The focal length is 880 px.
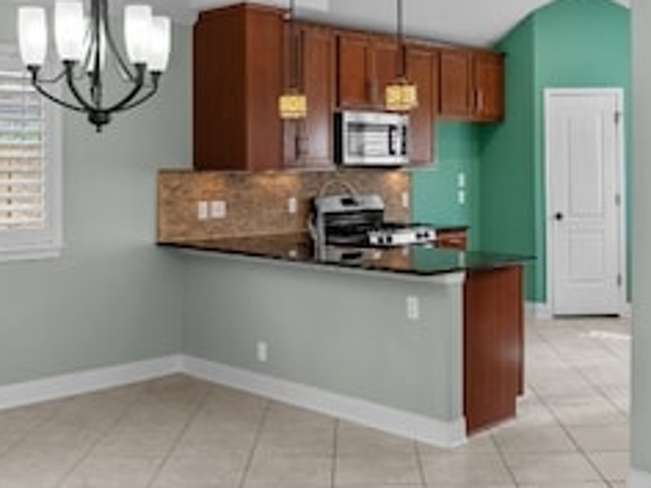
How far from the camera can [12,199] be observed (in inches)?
223

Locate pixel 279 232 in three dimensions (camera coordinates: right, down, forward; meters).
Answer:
(-0.35, -0.11, 7.18)

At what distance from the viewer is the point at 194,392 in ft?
19.7

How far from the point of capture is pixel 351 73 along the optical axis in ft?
22.7

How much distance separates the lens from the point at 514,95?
8.42 metres

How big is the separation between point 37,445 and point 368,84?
3.69m

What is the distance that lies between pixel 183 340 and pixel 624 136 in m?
4.62

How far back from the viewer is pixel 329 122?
269 inches

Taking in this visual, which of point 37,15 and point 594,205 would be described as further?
point 594,205

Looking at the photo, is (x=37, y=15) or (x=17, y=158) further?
(x=17, y=158)

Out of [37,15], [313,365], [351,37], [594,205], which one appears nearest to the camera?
[37,15]

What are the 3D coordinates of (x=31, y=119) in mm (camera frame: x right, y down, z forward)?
(-1860, -808, 5687)

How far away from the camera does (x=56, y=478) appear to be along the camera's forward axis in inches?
177

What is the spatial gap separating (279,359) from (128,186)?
1624 mm

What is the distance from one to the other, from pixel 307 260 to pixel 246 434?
1.05 metres

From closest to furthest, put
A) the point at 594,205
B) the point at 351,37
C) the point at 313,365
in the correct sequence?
the point at 313,365, the point at 351,37, the point at 594,205

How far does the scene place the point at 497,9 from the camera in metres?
7.79

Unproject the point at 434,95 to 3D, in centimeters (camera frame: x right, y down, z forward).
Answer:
(99, -135, 776)

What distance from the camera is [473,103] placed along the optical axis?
8.17 metres

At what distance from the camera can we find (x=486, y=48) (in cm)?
841

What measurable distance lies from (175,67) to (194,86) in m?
0.20

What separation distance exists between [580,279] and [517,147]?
141cm

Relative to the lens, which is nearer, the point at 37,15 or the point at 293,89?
the point at 37,15
